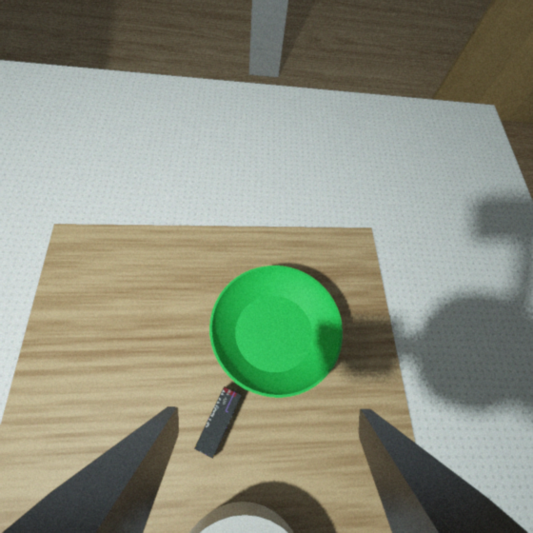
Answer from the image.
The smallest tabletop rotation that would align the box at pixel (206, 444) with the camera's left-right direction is 66 deg.
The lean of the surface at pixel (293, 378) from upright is 46 deg.
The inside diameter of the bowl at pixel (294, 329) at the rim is 0.13 m.
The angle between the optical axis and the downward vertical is 26 deg.
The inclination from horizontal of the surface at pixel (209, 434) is 0 deg.
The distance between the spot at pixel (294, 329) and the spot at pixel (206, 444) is 0.14 m.
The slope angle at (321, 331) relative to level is 43 deg.
